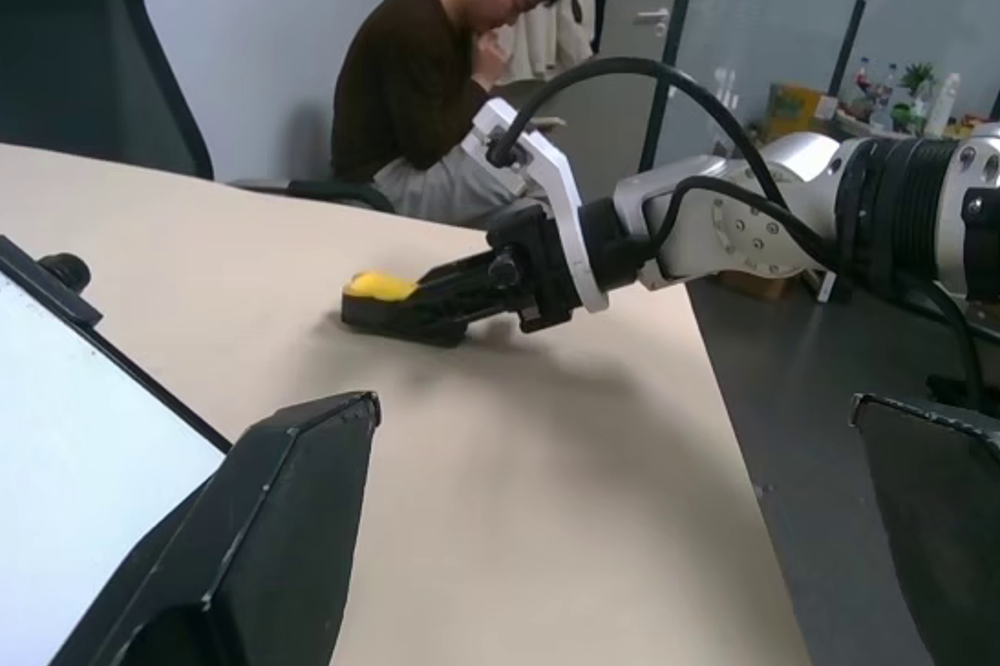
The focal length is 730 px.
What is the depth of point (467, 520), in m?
0.287
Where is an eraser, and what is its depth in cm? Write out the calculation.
Pixel: (379, 288)
Edges: (347, 282), (414, 292)
Size in pixels = sqrt((414 - 347)**2 + (292 - 282)**2) = 68 px
True size ~ 3.8 cm
Depth = focal length * true size / size in pixels = 730 * 3.8 / 68 = 40.8 cm
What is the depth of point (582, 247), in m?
0.362
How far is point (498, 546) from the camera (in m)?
0.277
